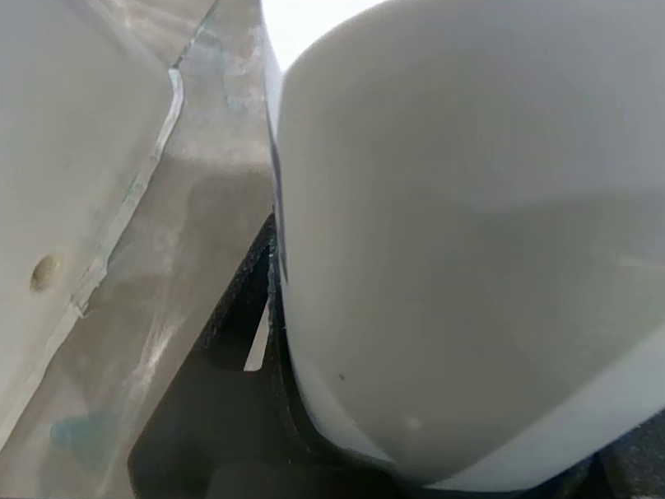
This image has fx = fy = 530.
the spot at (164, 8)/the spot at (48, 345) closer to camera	The spot at (48, 345)
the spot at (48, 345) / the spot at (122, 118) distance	10.3 cm
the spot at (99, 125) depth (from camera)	21.9 cm
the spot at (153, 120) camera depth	25.1 cm
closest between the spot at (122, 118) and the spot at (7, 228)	The spot at (7, 228)
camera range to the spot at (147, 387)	24.0 cm
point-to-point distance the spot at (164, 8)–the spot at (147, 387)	19.4 cm
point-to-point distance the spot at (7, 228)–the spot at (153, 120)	8.4 cm
